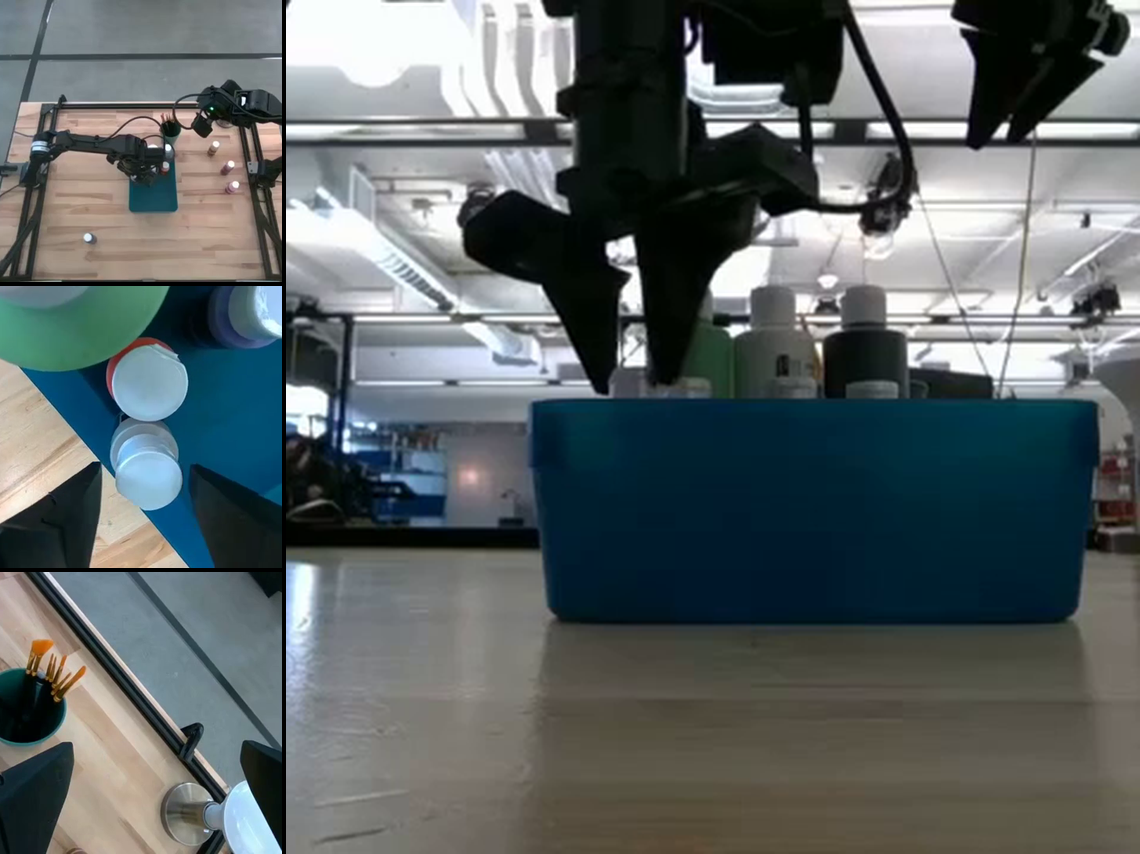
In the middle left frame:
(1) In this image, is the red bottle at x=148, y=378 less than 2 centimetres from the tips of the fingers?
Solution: No.
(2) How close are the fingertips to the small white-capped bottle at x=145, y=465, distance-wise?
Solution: The small white-capped bottle at x=145, y=465 is 0.4 inches away.
